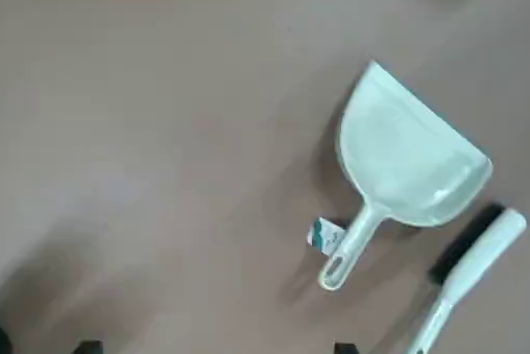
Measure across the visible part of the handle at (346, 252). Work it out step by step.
Actual size ~ 12.5 cm
Edges: (324, 288), (375, 209)
Size in the image = sqrt((375 - 324)**2 + (288 - 209)**2) = 94 px
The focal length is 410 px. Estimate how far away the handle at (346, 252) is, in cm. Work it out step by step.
Distance = focal length * actual size / size in the image = 410 * 12.5 / 94 = 54.5 cm
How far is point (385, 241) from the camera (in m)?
0.606
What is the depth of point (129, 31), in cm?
53.6
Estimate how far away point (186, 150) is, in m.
0.567
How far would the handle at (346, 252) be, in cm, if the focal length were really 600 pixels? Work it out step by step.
Distance = focal length * actual size / size in the image = 600 * 12.5 / 94 = 79.8 cm
